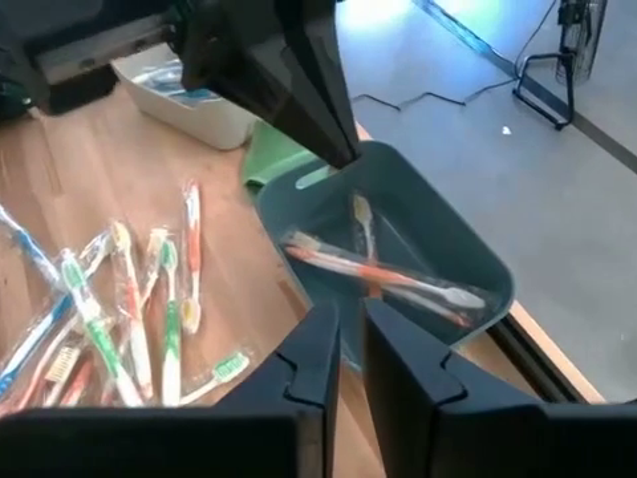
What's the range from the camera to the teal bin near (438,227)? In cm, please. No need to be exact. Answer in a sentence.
Seen from the camera, the teal bin near (438,227) lies at a depth of 38 centimeters.
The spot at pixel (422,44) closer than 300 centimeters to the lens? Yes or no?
Yes
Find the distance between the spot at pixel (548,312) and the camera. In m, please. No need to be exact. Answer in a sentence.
The spot at pixel (548,312) is at a depth of 1.27 meters.
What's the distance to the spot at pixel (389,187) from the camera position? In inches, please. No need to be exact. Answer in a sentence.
In this image, the depth of the spot at pixel (389,187) is roughly 17 inches.
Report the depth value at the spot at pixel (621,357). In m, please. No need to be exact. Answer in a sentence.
The camera sees the spot at pixel (621,357) at a depth of 1.19 meters.
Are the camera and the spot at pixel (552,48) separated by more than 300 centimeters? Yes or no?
No
